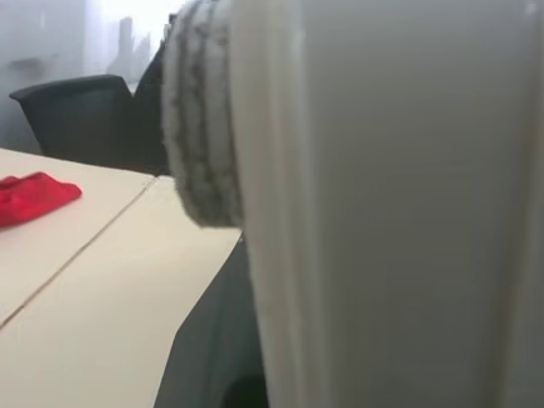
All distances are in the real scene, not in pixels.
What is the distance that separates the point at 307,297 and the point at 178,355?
0.080ft

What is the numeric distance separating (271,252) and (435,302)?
18 millimetres

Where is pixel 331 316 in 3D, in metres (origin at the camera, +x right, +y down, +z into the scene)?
(0.006, 0.012, 0.053)

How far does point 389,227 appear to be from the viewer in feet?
0.16

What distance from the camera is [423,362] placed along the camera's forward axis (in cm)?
5.4

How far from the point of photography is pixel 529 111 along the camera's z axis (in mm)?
46

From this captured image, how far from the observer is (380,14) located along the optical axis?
0.05 meters

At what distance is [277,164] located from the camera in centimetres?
4.9

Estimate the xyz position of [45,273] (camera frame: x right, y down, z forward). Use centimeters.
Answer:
(-19.8, 6.2, 45.2)

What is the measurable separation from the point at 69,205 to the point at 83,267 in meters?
0.13

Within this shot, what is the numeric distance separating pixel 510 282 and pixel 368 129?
23mm

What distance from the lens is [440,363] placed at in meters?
0.05

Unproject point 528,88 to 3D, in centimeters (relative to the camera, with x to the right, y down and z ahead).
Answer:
(2.5, -1.1, 4.6)

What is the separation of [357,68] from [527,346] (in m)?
0.04

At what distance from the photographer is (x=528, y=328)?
52mm

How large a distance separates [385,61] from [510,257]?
24mm

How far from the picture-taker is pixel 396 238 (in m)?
0.05

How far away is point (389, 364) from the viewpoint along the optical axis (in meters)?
0.05
